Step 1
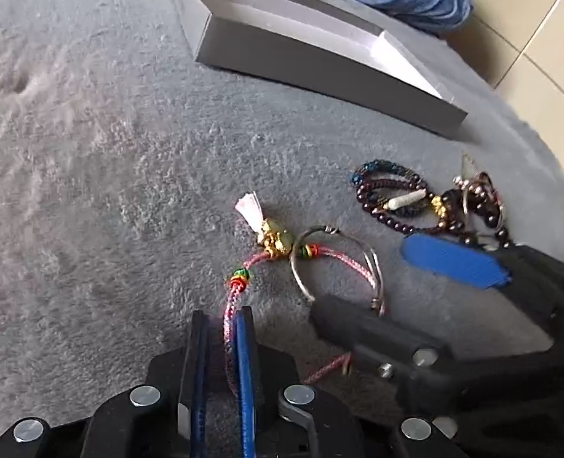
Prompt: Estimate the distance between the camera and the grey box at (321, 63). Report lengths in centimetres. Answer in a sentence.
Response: The scene depth at the grey box at (321, 63) is 26.1 cm.

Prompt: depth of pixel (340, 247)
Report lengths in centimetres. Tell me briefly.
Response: The range from the camera to pixel (340, 247) is 17.9 cm.

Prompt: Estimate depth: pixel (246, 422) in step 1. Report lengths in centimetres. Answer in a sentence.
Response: Looking through the camera, pixel (246, 422) in step 1 is about 7.3 cm away.

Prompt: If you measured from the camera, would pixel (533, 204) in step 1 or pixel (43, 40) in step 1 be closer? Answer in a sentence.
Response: Between pixel (43, 40) in step 1 and pixel (533, 204) in step 1, the nearer to the camera turns out to be pixel (43, 40) in step 1.

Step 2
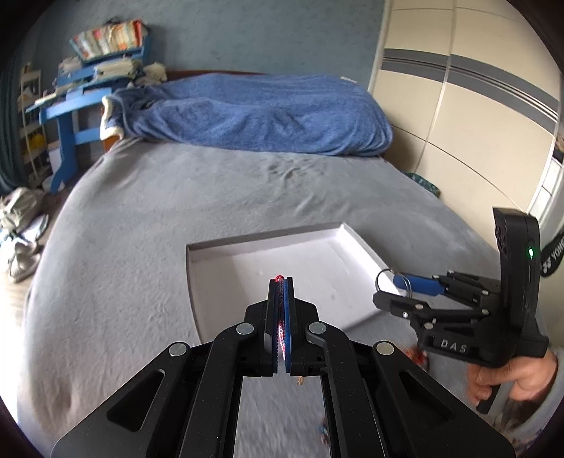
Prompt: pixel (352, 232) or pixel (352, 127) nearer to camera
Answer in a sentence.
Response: Of pixel (352, 232) and pixel (352, 127), the shallower in depth is pixel (352, 232).

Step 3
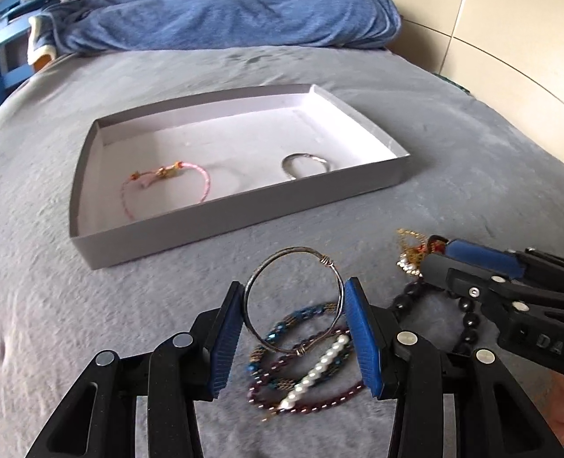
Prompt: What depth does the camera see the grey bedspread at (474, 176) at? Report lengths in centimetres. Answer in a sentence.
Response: In this image, the depth of the grey bedspread at (474, 176) is roughly 30.1 cm.

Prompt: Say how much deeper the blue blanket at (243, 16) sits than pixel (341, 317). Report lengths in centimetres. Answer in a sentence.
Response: Relative to pixel (341, 317), the blue blanket at (243, 16) is further back by 53.5 cm.

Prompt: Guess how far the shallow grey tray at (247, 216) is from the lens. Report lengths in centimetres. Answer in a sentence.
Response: Looking through the camera, the shallow grey tray at (247, 216) is about 19.4 cm away.

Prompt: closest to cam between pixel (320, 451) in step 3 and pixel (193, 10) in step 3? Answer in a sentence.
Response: Between pixel (320, 451) in step 3 and pixel (193, 10) in step 3, the one that comes first in depth is pixel (320, 451) in step 3.

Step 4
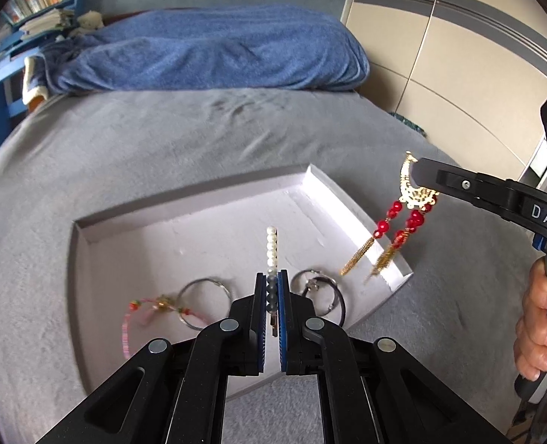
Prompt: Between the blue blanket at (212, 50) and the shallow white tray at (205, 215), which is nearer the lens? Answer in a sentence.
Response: Between the shallow white tray at (205, 215) and the blue blanket at (212, 50), the one more in the foreground is the shallow white tray.

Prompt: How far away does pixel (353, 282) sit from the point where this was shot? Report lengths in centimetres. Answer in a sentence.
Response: From the viewpoint of this photo, pixel (353, 282) is 22.1 cm away.

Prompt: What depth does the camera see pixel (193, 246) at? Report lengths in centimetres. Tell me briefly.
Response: The depth of pixel (193, 246) is 21.8 cm.

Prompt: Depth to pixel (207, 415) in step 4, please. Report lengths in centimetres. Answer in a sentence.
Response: The image puts pixel (207, 415) in step 4 at a depth of 3.9 cm.

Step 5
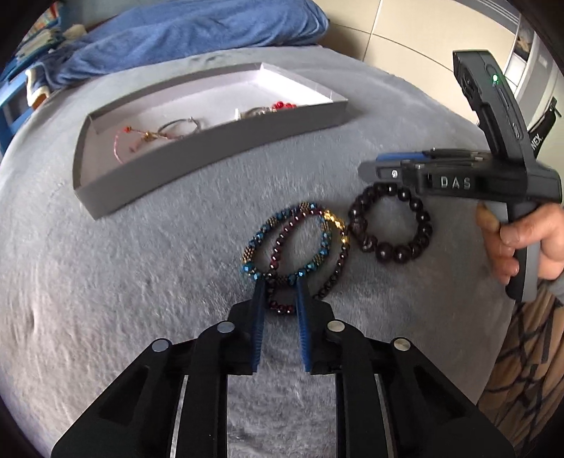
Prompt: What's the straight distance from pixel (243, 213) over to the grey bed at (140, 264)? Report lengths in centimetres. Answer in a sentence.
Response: The distance of pixel (243, 213) from the grey bed at (140, 264) is about 7.9 cm.

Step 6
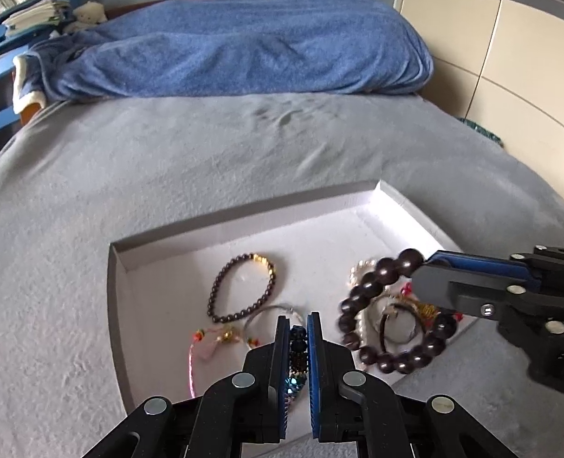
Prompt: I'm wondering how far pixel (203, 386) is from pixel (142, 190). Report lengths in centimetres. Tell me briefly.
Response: The estimated distance from pixel (203, 386) to pixel (142, 190) is 26.1 cm.

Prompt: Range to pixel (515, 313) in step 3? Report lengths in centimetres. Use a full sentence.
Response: The camera's distance to pixel (515, 313) in step 3 comes out to 7.2 cm.

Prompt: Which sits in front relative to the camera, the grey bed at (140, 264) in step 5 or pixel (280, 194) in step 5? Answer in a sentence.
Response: Comparing the grey bed at (140, 264) in step 5 with pixel (280, 194) in step 5, the nearer to the camera is the grey bed at (140, 264) in step 5.

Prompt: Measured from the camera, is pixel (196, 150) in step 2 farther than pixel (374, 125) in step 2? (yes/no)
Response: no

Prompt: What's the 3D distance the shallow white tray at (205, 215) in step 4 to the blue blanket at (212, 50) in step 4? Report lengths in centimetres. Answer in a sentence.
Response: In the real scene, the shallow white tray at (205, 215) in step 4 and the blue blanket at (212, 50) in step 4 are separated by 70.0 cm, point to point.

